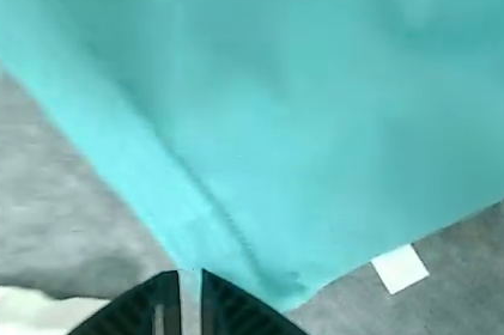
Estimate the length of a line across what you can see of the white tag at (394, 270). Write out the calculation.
Physical size ≈ 1.6 cm
Endpoints: (380, 278), (419, 257)
Apparent size = sqrt((419 - 380)^2 + (278 - 257)^2) = 44 px
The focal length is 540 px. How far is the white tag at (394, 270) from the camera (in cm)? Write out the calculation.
Depth = focal length * physical size / apparent size = 540 * 1.6 / 44 = 19.6 cm
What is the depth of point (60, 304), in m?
0.19
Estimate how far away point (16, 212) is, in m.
0.18
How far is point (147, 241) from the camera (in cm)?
18.5
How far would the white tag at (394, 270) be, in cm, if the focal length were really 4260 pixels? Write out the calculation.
Depth = focal length * physical size / apparent size = 4260 * 1.6 / 44 = 154.9 cm
